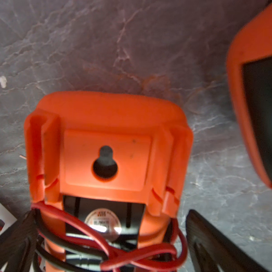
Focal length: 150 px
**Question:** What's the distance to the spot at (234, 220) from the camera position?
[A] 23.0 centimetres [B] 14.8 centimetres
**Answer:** [B] 14.8 centimetres

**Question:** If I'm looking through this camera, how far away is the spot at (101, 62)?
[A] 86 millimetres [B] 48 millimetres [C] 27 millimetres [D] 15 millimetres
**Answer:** [A] 86 millimetres

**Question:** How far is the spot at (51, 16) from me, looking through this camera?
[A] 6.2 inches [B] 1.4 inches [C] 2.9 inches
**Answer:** [C] 2.9 inches

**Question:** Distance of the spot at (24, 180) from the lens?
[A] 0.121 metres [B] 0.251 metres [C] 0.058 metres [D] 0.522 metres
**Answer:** [A] 0.121 metres

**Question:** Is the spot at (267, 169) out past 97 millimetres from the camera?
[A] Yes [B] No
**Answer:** [B] No

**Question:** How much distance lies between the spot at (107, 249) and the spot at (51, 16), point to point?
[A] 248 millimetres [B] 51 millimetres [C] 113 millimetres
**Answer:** [C] 113 millimetres

